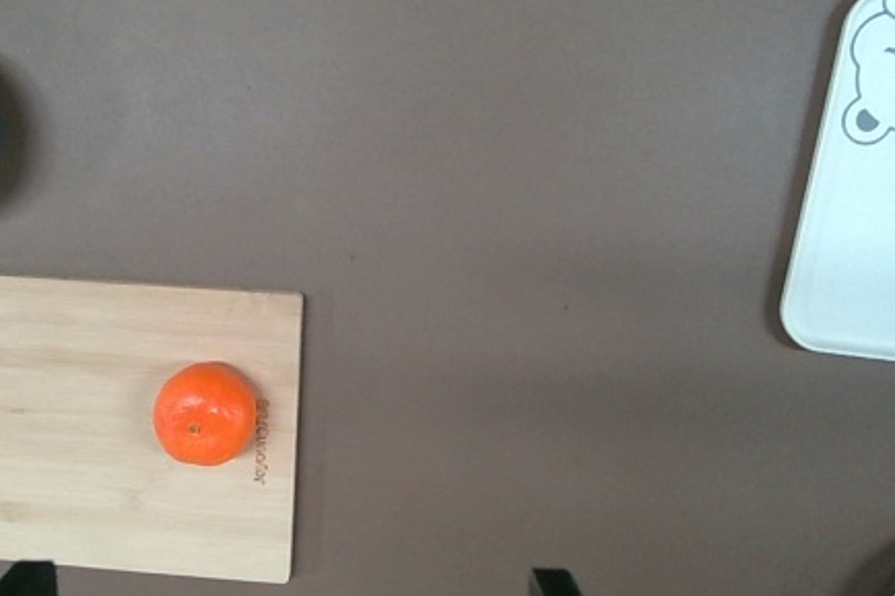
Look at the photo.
Input: If you ran np.fliplr on the photo, which side would the orange at [207, 399] appear on, right or left?
a: right
b: left
Output: a
Input: Does the cutting board at [75, 353] come before or after the image centre in a left-to-right scan?
a: before
b: after
Output: a
Input: If a slot were just wide enough for the orange at [207, 399] to pass through, could the cutting board at [75, 353] pass through it too?
a: yes
b: no
Output: b
Input: The orange at [207, 399] would linger in the frame longest under a pan in which direction, right or left?
a: right
b: left
Output: b
Input: Sweeping your eyes across from the left edge, would the cutting board at [75, 353] be seen after or before the midpoint?
a: after
b: before
Output: b
